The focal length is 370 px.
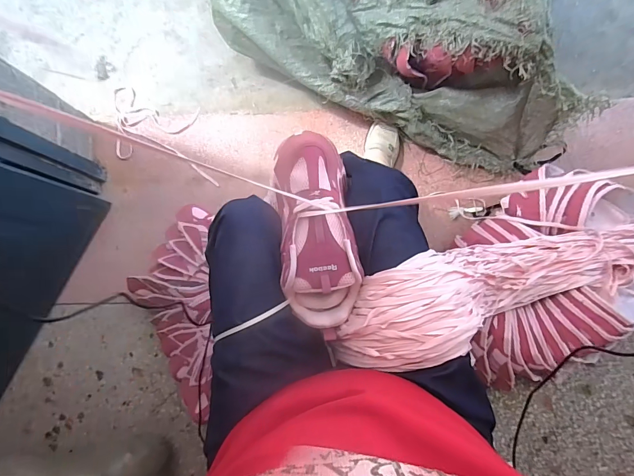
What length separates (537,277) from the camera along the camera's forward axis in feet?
2.395

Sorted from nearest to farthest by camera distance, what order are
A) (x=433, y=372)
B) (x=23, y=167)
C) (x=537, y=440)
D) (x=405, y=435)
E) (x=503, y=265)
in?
(x=405, y=435) < (x=433, y=372) < (x=503, y=265) < (x=23, y=167) < (x=537, y=440)

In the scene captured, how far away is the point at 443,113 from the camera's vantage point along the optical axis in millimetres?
866

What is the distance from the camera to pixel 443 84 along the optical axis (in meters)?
0.878

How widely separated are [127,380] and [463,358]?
83.3cm

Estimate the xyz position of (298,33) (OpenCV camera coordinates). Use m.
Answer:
(-0.045, -0.489, 0.875)

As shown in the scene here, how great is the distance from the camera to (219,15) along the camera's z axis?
35.45 inches

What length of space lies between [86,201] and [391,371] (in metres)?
0.807

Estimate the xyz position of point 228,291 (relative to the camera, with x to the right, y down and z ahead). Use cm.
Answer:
(-11.5, 7.0, 47.5)

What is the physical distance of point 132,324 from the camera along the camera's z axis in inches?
36.51

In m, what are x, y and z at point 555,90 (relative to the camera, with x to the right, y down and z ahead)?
(0.462, -0.285, 0.710)

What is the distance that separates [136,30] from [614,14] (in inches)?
58.31

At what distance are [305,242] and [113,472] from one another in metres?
0.666

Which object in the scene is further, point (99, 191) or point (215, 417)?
point (99, 191)

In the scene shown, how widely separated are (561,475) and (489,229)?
2.070 ft

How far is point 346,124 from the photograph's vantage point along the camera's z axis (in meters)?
0.988

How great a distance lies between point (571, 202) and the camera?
31.03 inches

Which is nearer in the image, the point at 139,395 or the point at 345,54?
the point at 345,54

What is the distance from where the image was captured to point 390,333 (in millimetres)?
440

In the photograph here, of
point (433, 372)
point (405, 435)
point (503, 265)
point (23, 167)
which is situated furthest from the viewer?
point (23, 167)

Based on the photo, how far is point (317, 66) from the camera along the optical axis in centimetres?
88.1

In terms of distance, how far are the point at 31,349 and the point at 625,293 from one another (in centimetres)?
148.5

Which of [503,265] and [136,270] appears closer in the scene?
[503,265]
